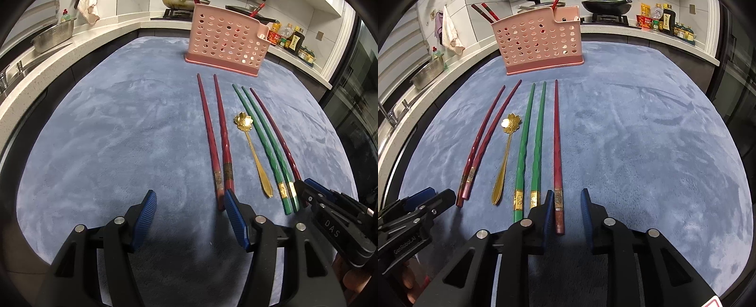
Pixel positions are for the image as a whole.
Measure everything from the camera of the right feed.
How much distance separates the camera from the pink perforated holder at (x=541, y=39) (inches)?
Roughly 8.6 inches from the viewpoint.
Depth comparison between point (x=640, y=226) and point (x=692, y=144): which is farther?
That would be point (x=692, y=144).
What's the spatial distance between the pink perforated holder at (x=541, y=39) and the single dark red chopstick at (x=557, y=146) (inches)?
That's roughly 9.4 inches.
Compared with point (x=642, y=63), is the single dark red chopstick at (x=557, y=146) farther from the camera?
no
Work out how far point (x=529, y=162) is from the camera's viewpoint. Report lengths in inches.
Estimated at 5.8 inches.
